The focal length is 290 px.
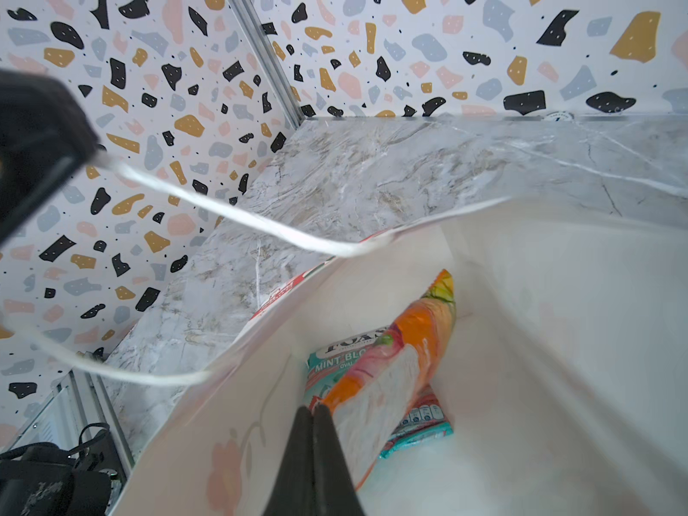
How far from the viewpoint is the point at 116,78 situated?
19.10 inches

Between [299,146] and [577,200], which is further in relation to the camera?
[299,146]

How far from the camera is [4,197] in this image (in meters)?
0.053

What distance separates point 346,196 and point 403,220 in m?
0.126

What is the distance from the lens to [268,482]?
0.197 metres

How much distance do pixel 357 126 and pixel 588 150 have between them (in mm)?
396

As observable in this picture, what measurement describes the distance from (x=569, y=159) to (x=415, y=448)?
39.1 centimetres

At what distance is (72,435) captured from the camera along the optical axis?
1.441 feet

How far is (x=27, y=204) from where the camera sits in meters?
0.056

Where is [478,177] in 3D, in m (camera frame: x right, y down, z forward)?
(0.194, -0.111, 0.447)

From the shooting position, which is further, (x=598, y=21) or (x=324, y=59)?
(x=324, y=59)

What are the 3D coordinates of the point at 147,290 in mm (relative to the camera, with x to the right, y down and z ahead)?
(-456, 71, 620)

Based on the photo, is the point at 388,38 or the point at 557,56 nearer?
the point at 557,56

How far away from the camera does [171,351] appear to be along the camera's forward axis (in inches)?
18.57

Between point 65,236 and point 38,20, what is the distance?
32.5 cm

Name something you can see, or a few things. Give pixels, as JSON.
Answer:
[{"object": "mint pouch", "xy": [334, 361]}, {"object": "orange pouch", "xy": [420, 335]}, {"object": "handle", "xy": [219, 210]}]

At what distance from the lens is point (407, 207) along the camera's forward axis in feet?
1.519

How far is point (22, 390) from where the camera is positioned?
483mm
